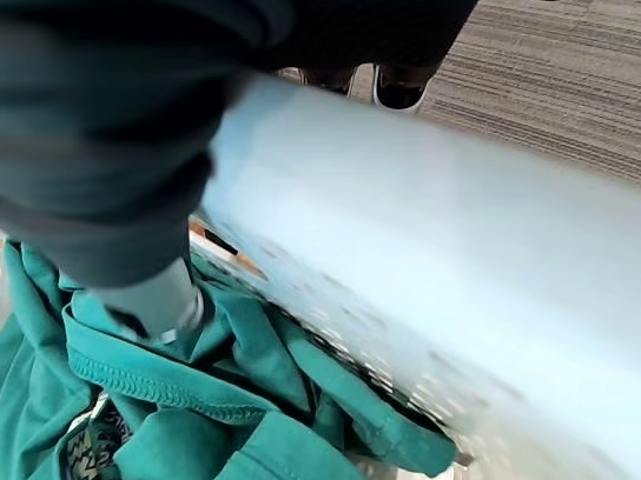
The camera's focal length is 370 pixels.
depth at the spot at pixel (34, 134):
1.5 inches
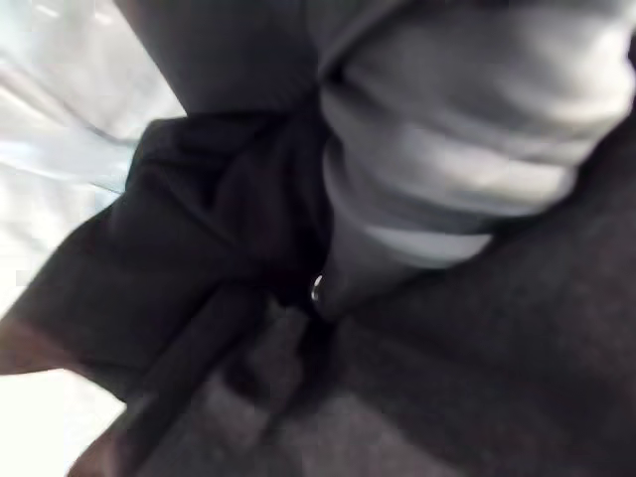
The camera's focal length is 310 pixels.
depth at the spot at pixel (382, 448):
3.4 inches
